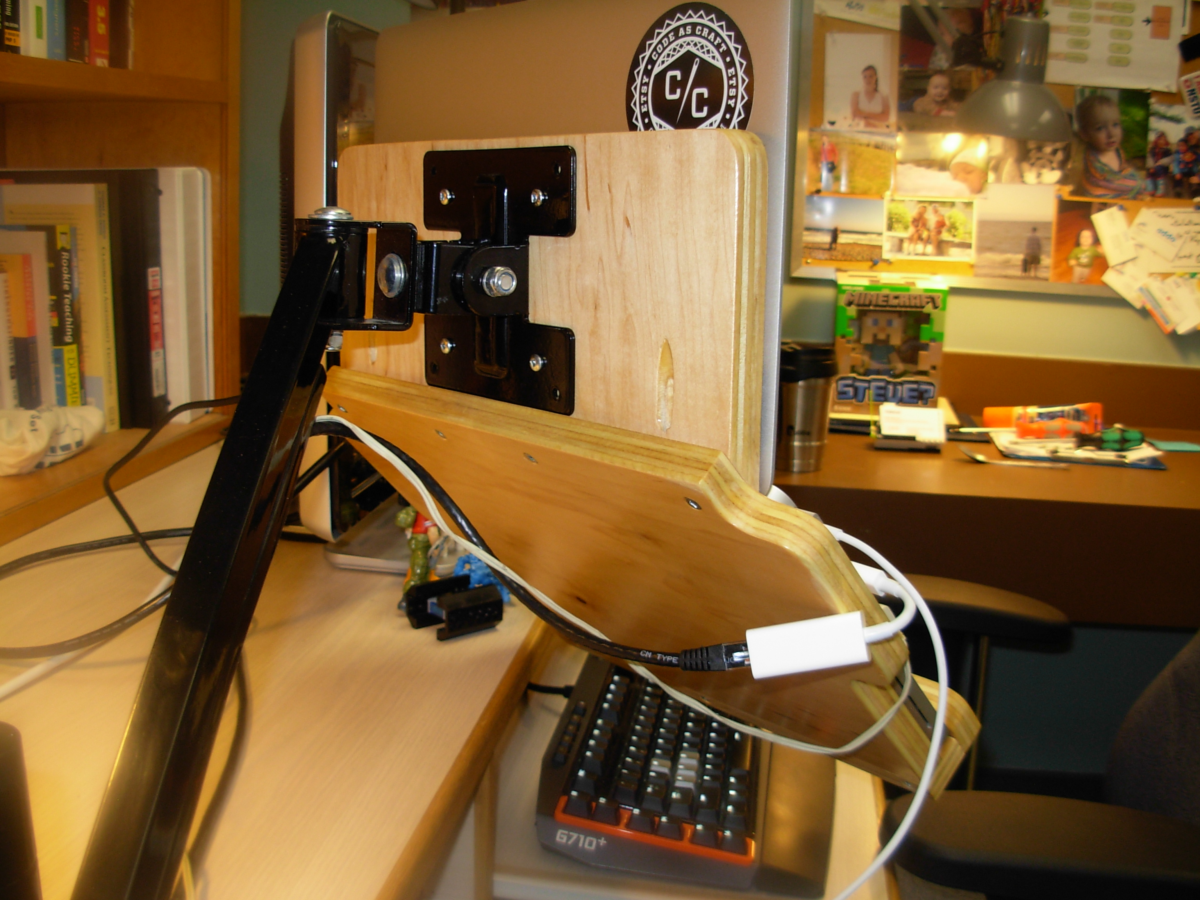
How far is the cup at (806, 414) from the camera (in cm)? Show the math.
Endpoints: (809, 342), (803, 472)
Physical size ≈ 17.4 cm
Size in the image = √((809 − 803)² + (472 − 342)²) = 130 px
Focal length ≈ 1320 px
Distance from the camera = focal length × physical size / size in the image = 1320 × 17.4 / 130 = 176.7 cm
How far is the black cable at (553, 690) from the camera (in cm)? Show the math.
Endpoints: (526, 688), (572, 691)
Physical size ≈ 3.8 cm
Size in the image = √((572 − 526)² + (691 − 688)²) = 46 px
Distance from the camera = focal length × physical size / size in the image = 1320 × 3.8 / 46 = 109.0 cm
